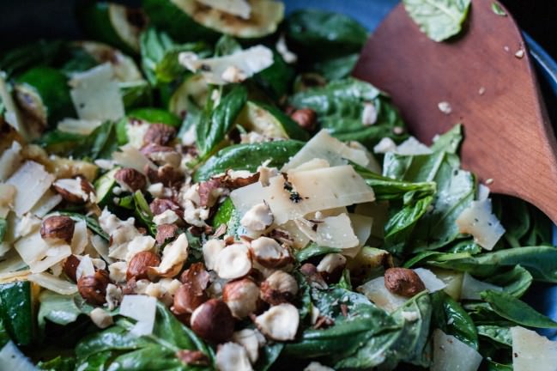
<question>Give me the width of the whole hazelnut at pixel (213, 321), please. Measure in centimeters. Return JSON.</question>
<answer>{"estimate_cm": 1.4}</answer>
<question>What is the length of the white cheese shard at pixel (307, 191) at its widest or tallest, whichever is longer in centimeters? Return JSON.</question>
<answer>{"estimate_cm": 4.7}</answer>
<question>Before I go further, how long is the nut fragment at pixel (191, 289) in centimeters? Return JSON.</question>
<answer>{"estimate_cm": 1.8}</answer>
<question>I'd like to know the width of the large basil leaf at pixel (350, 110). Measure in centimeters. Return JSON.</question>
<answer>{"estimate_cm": 2.6}</answer>
